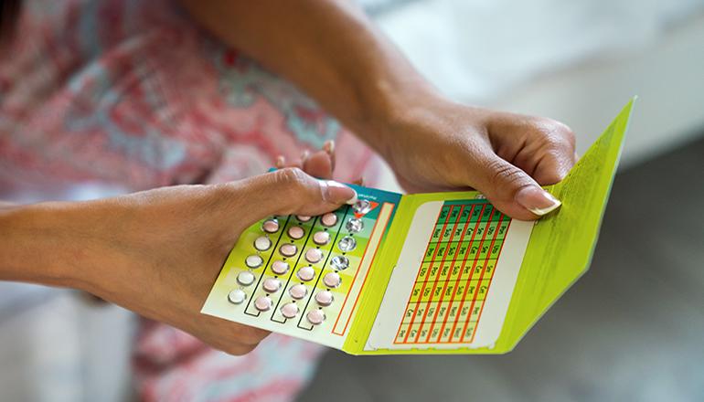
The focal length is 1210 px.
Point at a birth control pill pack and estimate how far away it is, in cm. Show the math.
Position in the image: (418, 266)
Opposite edges: (202, 310), (597, 233)
Span in the image = sqrt((597 - 202)^2 + (310 - 233)^2) = 402 px
Actual span ≈ 18.5 cm
Depth = focal length * actual span / span in the image = 1210 * 18.5 / 402 = 55.7 cm
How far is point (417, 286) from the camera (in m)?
0.554
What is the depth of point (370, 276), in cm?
56.4
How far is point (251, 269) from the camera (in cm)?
57.1
